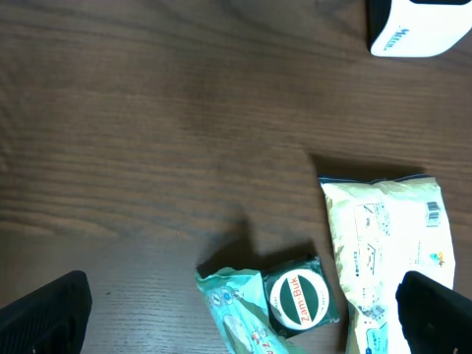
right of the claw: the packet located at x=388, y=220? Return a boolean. True
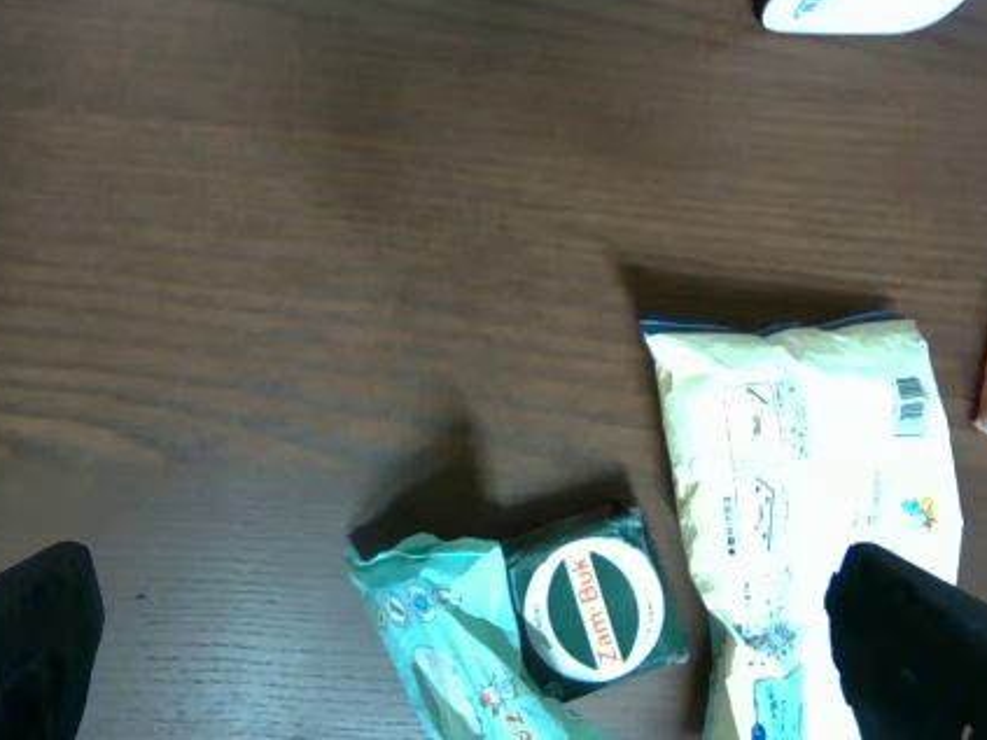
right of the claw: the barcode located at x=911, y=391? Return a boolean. True
